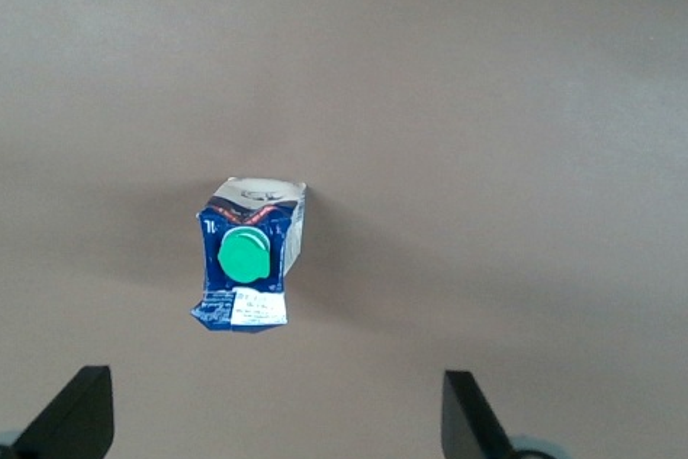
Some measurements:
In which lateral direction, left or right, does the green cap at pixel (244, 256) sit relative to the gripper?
left
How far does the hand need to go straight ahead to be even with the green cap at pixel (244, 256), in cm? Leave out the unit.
17.1
